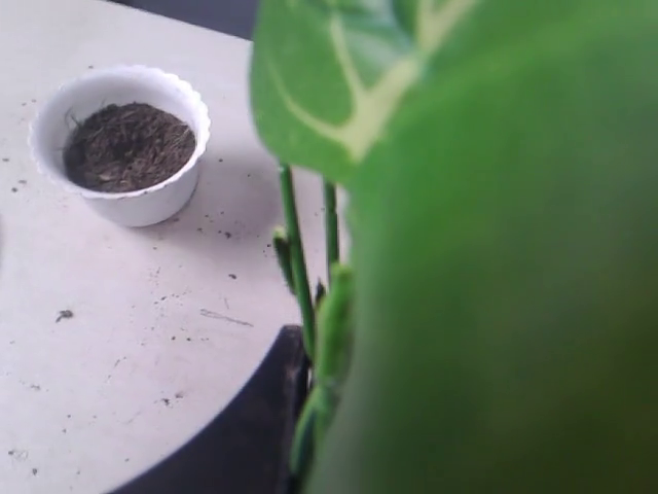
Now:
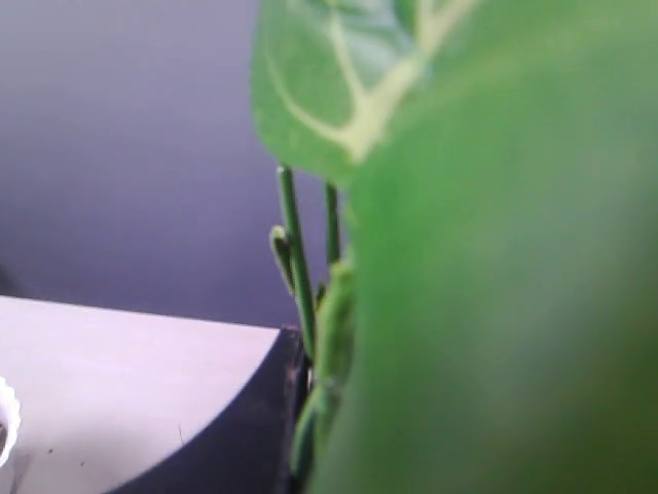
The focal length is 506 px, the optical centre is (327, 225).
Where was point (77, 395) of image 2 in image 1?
[242, 124]
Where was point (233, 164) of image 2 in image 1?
out of view
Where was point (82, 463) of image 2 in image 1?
[253, 181]
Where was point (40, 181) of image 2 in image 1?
out of view
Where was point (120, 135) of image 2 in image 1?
out of view
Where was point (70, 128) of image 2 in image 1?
out of view
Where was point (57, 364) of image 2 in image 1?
[220, 94]
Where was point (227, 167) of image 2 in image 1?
out of view
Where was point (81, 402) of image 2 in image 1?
[246, 131]
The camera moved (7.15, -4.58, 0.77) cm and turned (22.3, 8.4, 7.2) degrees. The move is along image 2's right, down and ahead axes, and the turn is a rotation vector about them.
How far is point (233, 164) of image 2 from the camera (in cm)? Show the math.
Match in image 1: out of view, so can't triangulate
Depth ≈ 76.0 cm
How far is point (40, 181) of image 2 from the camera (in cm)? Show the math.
Match in image 1: out of view, so can't triangulate
Depth ≈ 77.2 cm
